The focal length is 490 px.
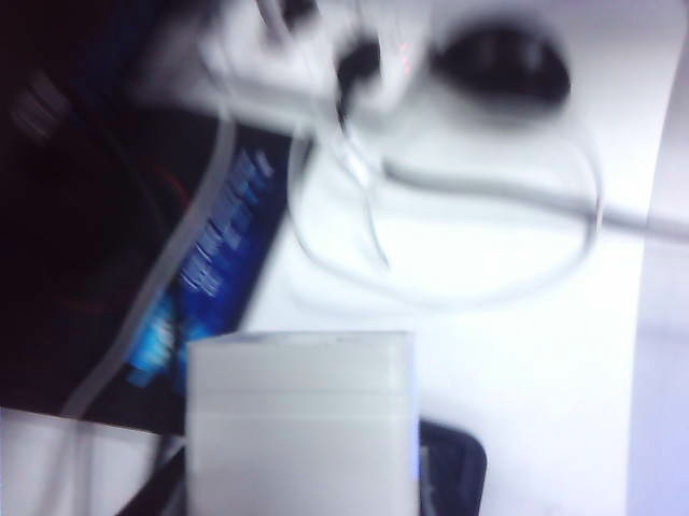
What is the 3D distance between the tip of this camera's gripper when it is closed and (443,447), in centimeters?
18.2

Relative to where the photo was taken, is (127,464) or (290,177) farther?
(290,177)

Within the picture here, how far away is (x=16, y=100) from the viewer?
0.754ft

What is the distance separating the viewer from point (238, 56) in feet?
1.369

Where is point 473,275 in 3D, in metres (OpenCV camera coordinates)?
(0.078, 0.011, 0.317)

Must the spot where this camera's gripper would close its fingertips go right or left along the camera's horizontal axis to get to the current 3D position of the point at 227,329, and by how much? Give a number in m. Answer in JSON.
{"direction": "left", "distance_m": 0.074}

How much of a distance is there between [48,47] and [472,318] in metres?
0.272

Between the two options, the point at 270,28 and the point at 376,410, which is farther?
the point at 270,28

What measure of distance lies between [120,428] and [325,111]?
0.276 meters

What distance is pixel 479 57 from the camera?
0.363 m

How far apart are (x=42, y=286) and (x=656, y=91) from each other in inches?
18.53

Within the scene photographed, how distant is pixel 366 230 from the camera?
34.8 cm

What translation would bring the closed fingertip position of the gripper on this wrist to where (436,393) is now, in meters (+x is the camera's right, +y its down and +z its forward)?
(0.058, 0.041, 0.192)

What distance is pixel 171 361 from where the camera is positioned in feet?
1.044

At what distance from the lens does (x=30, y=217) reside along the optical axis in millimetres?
300

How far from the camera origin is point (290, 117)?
1.334ft

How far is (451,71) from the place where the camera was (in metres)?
0.380

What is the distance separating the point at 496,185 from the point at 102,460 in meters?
0.314

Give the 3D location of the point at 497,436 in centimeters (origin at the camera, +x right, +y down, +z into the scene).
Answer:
(7.9, 9.8, 27.1)

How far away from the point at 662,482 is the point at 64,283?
0.400 m

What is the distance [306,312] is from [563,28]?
1.023 ft

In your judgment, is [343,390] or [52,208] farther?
[52,208]

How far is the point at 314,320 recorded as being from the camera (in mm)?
323

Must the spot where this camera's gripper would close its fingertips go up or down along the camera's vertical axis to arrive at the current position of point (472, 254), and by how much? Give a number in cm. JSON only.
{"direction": "up", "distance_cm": 4.1}

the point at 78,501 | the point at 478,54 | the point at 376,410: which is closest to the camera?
the point at 376,410

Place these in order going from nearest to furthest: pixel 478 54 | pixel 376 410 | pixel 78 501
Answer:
pixel 376 410 → pixel 78 501 → pixel 478 54

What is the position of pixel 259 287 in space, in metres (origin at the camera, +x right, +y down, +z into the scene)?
(-0.066, 0.020, 0.343)
